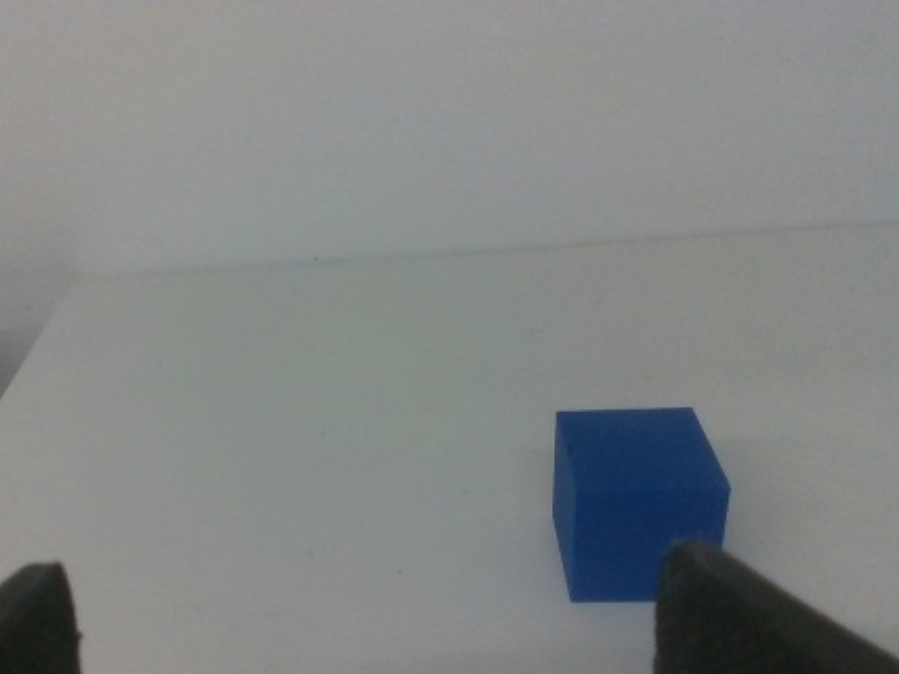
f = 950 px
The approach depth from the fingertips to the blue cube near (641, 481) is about 6.9 inches.
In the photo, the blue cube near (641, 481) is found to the right of the gripper.
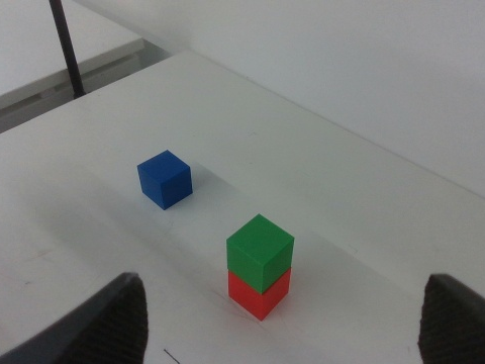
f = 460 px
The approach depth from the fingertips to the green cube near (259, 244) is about 12.2 inches.
